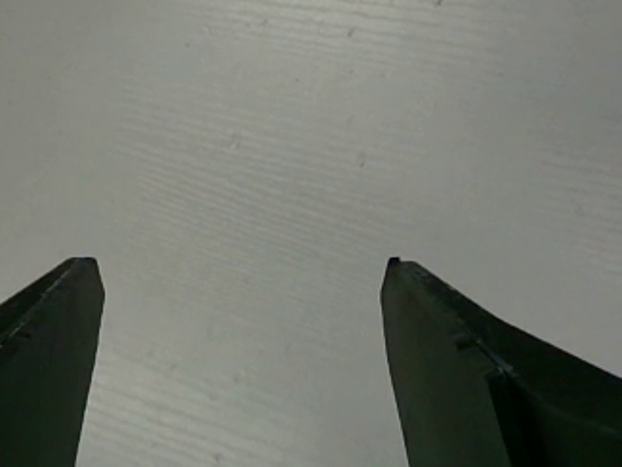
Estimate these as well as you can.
**Please tell me whether the spot at pixel (x=619, y=92) or the spot at pixel (x=140, y=109) is farther from the camera.**
the spot at pixel (x=140, y=109)

**i need the depth for the spot at pixel (x=176, y=265)
Measure in centimetres.**
31.5 cm

**How far from the spot at pixel (x=380, y=122) is the spot at pixel (x=254, y=31) in centimetres?**
6.5 cm

**Depth estimate for the spot at pixel (x=380, y=122), please. Measure in centimetres.**
29.5 cm

